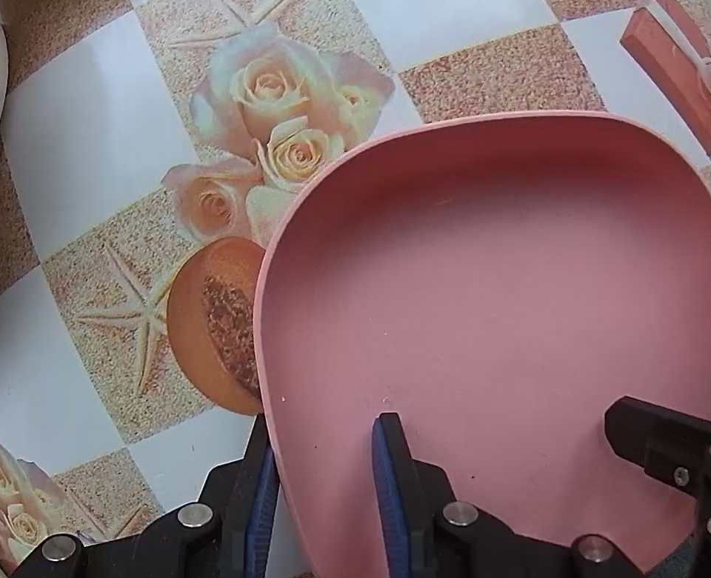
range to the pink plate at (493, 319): 12.5 cm
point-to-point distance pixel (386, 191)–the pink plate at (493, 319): 4.6 cm
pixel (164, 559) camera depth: 6.0 cm
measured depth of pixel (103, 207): 11.6 cm
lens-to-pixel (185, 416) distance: 12.0 cm
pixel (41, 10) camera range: 11.1 cm
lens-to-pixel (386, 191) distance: 12.0 cm
